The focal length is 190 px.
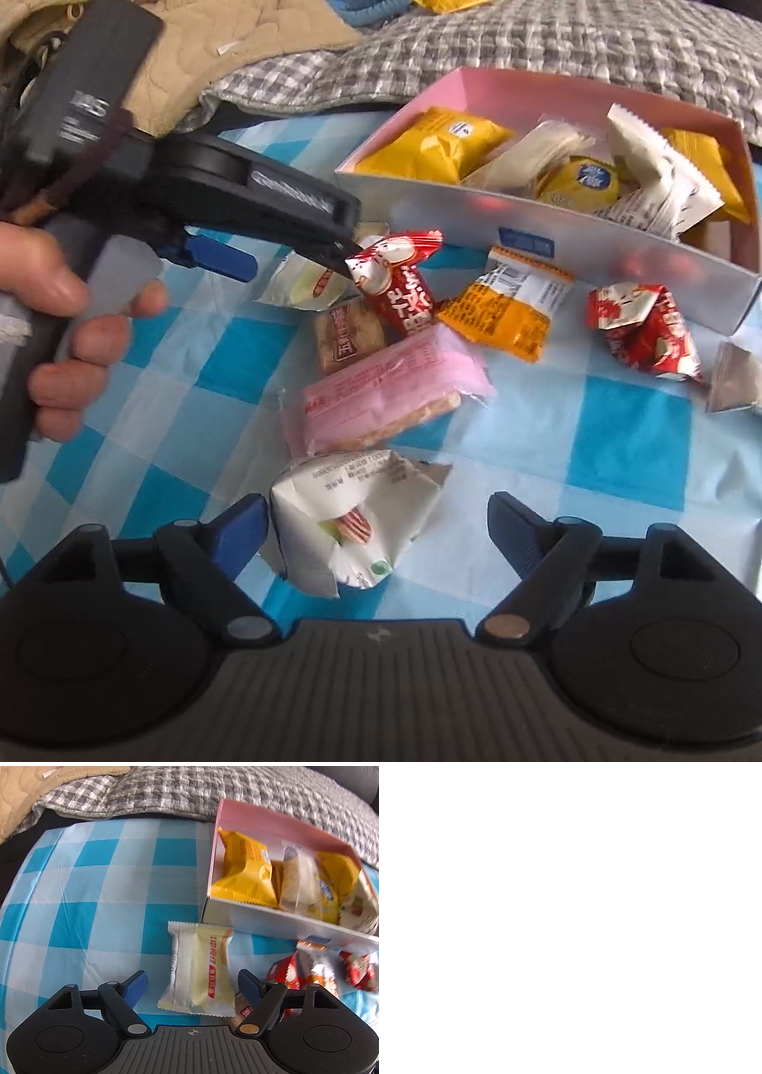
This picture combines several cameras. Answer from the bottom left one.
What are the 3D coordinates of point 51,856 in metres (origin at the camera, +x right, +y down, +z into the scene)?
(-0.222, -0.104, 0.235)

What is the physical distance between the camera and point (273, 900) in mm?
180

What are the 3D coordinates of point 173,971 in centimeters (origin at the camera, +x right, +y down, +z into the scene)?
(-1.4, 4.4, 15.9)

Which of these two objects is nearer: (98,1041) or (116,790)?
(98,1041)

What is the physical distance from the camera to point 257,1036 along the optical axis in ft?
0.179

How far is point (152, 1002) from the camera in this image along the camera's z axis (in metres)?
0.159

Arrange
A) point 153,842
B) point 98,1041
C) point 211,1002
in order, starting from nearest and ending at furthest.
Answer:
point 98,1041, point 211,1002, point 153,842

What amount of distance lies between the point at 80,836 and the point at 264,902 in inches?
11.42

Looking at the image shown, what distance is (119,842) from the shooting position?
0.827ft

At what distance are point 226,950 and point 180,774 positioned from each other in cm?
31.8

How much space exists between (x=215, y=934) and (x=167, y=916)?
0.179ft

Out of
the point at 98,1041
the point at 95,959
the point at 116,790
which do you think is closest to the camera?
the point at 98,1041

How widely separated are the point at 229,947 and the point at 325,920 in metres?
0.116

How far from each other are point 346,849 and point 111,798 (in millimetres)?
446

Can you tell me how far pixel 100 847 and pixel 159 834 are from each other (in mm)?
91

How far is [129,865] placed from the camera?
0.760 feet

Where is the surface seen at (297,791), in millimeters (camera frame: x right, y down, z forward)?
(214, -260, 274)

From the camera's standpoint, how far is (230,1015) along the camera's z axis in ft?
0.465

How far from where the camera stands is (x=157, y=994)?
0.163 m

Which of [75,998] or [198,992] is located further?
[198,992]

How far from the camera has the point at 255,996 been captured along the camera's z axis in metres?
0.102

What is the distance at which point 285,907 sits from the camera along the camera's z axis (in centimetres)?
17.6

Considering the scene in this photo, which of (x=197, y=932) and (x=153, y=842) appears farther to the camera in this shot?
(x=153, y=842)
